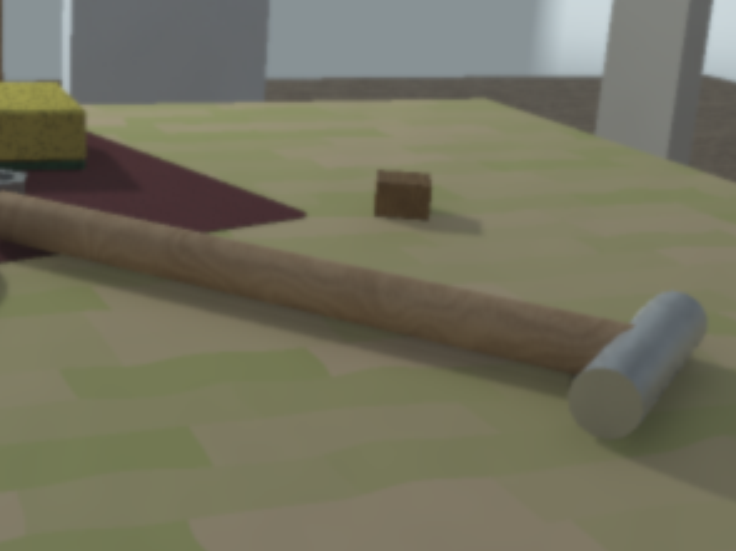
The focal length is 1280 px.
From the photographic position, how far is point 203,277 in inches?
22.87

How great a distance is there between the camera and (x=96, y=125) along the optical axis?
3.112 ft

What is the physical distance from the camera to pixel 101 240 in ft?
1.97

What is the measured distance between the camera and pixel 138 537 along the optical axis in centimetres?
37.2

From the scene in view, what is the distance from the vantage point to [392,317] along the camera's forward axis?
0.54 metres

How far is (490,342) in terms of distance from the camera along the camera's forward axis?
527 millimetres

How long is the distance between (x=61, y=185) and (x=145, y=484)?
1.297ft

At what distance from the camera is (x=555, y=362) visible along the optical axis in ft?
1.70

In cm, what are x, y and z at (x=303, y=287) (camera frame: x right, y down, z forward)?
(-2.8, 0.5, 55.9)

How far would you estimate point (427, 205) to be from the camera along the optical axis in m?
0.75

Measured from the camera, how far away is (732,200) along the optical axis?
858 mm

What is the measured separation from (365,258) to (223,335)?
0.475 feet

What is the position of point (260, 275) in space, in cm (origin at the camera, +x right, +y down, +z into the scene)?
(-4.8, 0.0, 56.7)

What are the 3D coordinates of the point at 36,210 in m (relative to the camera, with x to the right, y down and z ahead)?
(-0.164, -0.032, 0.619)
